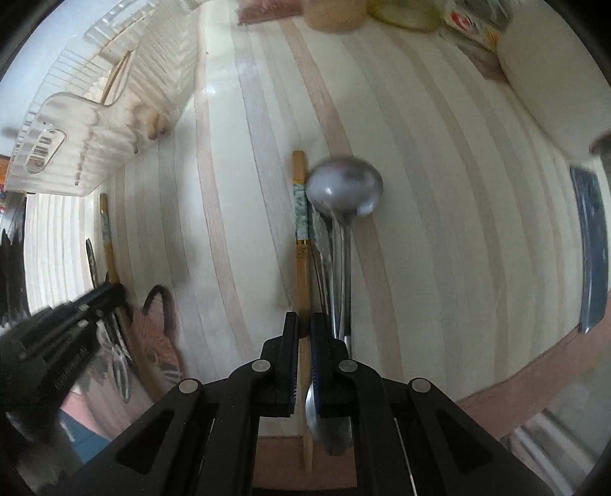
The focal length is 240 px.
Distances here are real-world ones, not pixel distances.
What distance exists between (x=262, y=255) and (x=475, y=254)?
0.496 feet

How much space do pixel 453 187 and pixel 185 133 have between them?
21.9cm

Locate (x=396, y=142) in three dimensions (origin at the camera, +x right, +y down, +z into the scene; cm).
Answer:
(6.5, -7.7, 14.4)

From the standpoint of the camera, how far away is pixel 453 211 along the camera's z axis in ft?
0.454

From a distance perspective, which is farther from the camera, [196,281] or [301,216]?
[196,281]

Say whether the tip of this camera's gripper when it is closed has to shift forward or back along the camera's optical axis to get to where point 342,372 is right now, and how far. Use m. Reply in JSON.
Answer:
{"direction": "back", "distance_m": 0.054}

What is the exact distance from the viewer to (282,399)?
0.067 m

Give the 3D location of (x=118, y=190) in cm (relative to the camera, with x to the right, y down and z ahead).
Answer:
(-19.0, -6.4, 18.2)

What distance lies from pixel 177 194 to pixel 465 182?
0.725 ft

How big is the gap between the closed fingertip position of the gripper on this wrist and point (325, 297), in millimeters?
18

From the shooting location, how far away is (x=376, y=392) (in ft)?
0.207

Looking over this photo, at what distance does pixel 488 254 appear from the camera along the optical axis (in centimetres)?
13.4

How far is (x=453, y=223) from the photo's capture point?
0.454 ft

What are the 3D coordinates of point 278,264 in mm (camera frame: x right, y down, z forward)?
(-16, 7, 156)

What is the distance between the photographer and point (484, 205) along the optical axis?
13.4 centimetres

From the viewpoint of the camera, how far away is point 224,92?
0.164m

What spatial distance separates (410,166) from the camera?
0.143m

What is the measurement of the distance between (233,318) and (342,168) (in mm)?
125

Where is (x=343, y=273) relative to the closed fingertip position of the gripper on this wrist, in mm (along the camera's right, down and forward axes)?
(22, -25, 6)

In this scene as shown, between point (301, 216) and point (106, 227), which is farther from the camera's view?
point (106, 227)

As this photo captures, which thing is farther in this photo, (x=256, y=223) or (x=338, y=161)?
(x=256, y=223)

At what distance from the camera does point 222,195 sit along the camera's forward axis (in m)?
0.163

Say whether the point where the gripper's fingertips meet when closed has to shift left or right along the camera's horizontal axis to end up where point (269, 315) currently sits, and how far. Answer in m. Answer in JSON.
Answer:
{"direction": "left", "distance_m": 0.024}

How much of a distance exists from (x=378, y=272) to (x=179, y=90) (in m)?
0.247

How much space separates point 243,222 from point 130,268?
128mm
